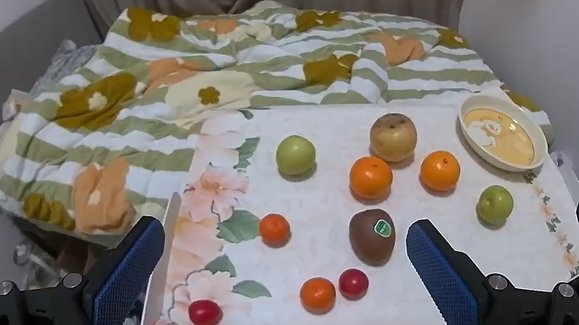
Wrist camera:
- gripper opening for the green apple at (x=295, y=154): 2.1 in
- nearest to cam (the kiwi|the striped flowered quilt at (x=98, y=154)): The kiwi
